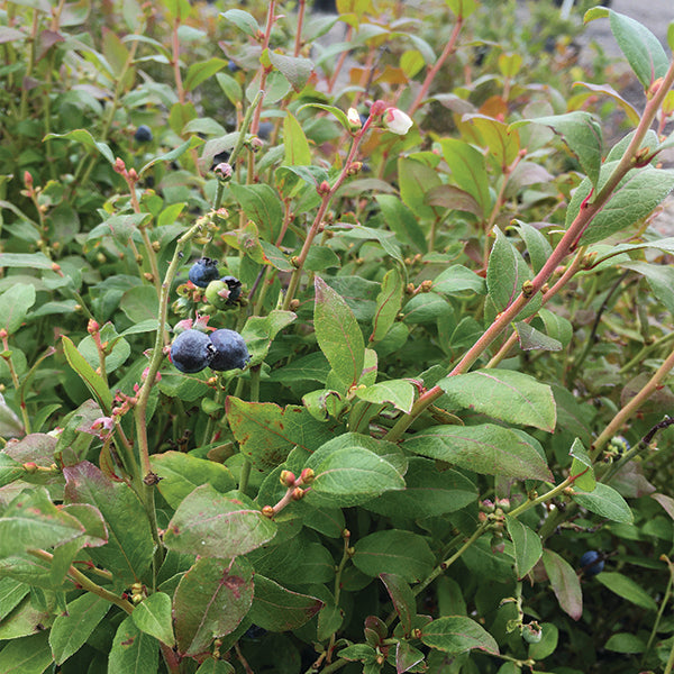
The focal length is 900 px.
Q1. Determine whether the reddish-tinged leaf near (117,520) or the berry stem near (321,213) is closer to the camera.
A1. the reddish-tinged leaf

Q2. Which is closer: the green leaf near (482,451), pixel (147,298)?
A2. the green leaf near (482,451)

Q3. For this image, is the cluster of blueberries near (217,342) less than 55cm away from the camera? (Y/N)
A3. Y

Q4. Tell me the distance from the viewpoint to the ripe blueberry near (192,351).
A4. 22.1cm

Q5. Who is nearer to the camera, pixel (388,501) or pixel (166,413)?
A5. pixel (388,501)

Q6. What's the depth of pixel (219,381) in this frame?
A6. 26.3cm

